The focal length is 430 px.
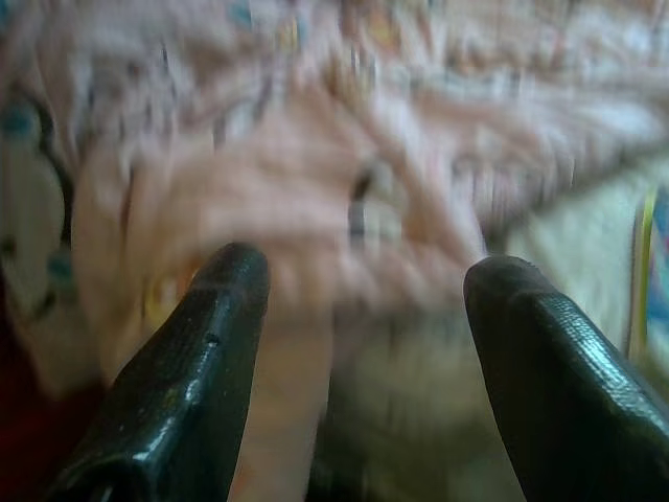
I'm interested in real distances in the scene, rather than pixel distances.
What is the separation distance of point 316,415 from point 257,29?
1.239 feet

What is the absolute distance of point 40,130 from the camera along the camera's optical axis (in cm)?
34.6

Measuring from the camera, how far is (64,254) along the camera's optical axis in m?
0.35

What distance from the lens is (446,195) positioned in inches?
11.48

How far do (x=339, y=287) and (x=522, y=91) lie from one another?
37.3 centimetres

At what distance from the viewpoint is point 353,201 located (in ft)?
0.93

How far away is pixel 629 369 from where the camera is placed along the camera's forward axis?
59 millimetres

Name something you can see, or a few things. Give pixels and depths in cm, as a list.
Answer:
- hanging blanket (313,157): 30.5 cm

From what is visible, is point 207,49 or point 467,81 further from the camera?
point 467,81

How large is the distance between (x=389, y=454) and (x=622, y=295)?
0.729 ft

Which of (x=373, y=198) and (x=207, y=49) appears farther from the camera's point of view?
(x=207, y=49)

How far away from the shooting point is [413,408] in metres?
0.30

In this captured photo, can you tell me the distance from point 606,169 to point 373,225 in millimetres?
305

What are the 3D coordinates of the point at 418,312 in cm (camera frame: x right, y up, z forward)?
(5.6, -4.1, 28.3)

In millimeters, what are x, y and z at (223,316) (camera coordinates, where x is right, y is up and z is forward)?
(-18, -11, 69)

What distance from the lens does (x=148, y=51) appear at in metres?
0.38

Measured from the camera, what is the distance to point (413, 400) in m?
0.30

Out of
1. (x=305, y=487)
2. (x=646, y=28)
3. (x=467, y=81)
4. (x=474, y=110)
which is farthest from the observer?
(x=646, y=28)
